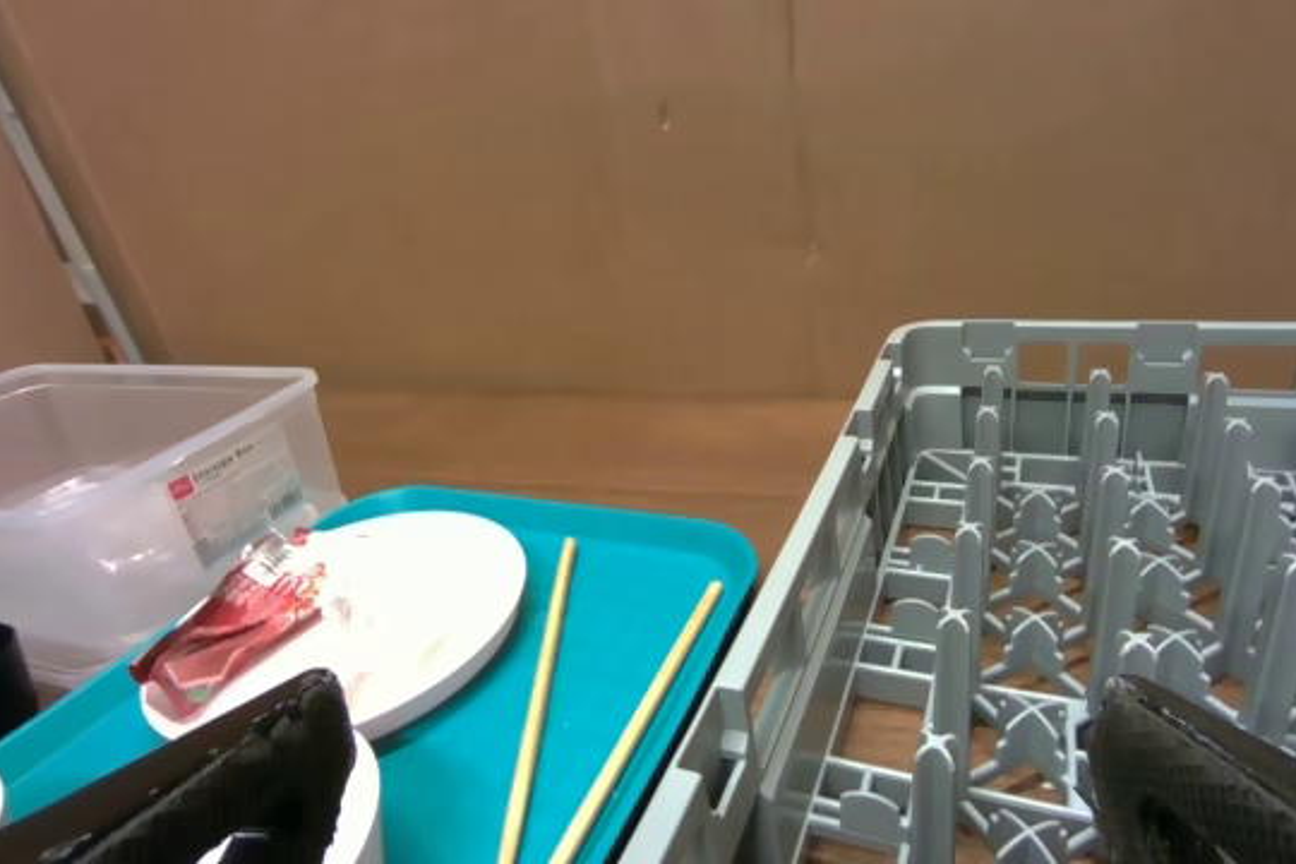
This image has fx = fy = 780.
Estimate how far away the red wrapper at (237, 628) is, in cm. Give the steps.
Real size ≈ 9.9 cm
Edge pixels: (168, 696), (310, 557)
Size in the image = √((310 − 168)² + (696 − 557)²) = 199 px
Depth = focal length × real size ÷ size in the image = 780 × 9.9 ÷ 199 = 38.8 cm
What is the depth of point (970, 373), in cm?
46.8
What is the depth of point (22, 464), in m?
0.612
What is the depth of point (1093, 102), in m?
0.487
